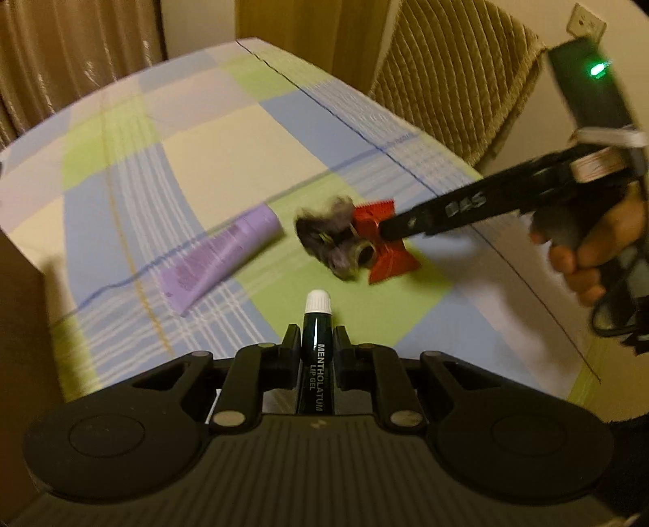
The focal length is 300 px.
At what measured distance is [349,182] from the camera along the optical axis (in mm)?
305

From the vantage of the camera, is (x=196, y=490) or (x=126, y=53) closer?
(x=196, y=490)

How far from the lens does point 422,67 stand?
67.5cm

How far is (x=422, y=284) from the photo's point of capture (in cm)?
24.8

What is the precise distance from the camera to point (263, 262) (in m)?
0.245

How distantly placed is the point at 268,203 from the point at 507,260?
0.820ft

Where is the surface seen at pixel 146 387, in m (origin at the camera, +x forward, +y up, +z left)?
(0.070, -0.036, 0.048)

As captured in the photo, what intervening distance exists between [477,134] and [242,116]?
59.5 centimetres

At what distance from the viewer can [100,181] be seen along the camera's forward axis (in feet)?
0.910

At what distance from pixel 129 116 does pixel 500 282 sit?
521mm

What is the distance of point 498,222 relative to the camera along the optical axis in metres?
0.300

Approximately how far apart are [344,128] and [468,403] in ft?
1.174

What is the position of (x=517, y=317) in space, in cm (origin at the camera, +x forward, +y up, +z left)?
(23.7, -5.5, -18.7)

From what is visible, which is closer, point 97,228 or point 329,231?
point 329,231

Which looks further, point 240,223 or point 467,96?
point 467,96

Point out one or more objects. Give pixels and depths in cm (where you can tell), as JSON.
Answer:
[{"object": "purple tube", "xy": [221, 259], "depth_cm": 22.4}, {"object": "lip gel", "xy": [316, 336], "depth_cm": 14.0}, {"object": "wall socket", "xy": [585, 24]}]

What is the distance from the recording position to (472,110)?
623 mm

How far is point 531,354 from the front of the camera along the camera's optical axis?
21.7 cm
